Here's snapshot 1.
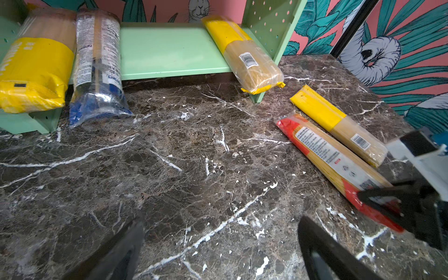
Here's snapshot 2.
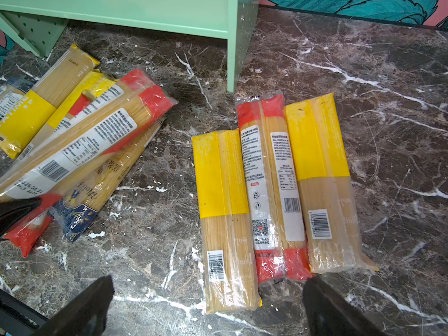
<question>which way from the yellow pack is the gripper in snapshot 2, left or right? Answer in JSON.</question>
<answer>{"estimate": "left"}</answer>
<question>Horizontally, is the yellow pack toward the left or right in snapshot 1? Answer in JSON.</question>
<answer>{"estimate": "left"}</answer>
